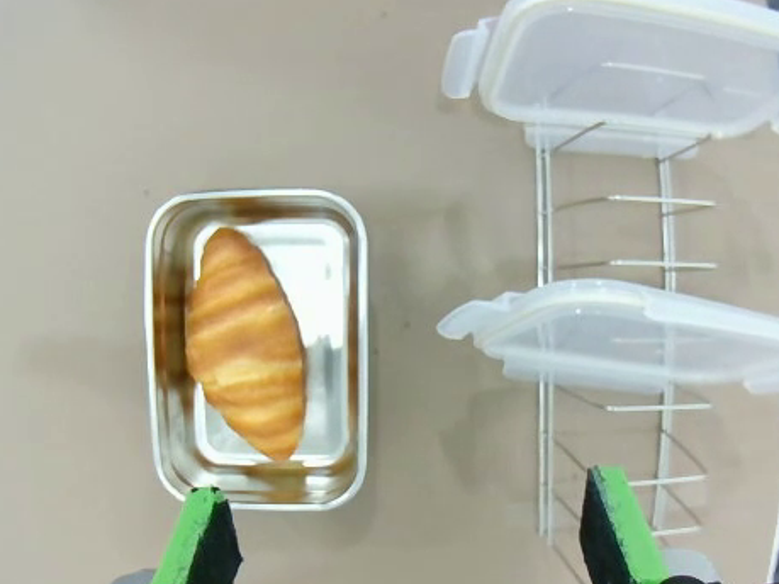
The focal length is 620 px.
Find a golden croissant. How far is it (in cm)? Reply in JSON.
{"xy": [245, 342], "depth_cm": 34.9}
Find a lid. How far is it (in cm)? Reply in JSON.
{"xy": [655, 61], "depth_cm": 27.9}
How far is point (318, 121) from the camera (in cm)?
38.0
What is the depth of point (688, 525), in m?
0.424
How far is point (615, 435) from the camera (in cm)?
41.4
